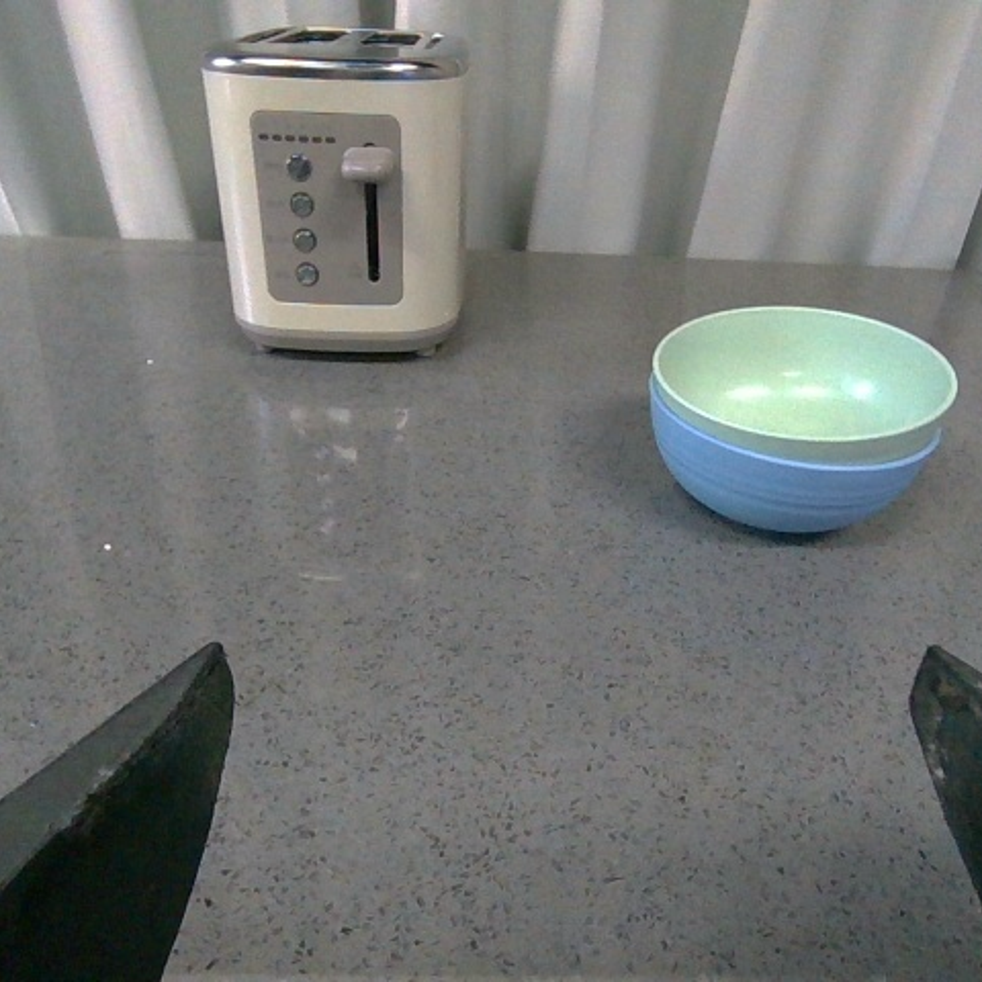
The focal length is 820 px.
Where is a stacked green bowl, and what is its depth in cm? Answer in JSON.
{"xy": [802, 381], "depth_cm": 44.3}
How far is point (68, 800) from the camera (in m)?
0.071
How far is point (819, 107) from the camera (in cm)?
71.2
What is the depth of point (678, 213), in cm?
76.9
